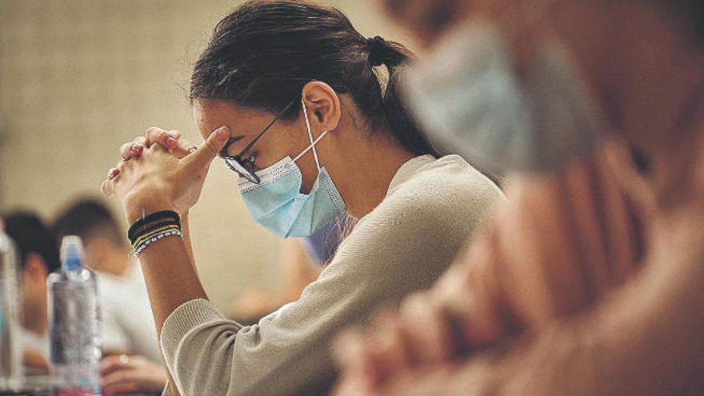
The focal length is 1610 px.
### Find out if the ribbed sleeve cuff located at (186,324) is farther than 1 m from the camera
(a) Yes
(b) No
a

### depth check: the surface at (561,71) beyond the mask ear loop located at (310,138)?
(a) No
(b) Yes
a

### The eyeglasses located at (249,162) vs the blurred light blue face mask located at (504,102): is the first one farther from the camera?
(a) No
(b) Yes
b

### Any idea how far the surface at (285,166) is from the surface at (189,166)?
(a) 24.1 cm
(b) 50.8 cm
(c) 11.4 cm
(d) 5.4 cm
c

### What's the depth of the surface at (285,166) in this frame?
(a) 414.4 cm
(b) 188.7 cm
b

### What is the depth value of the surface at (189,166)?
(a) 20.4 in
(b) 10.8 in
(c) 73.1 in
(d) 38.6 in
c

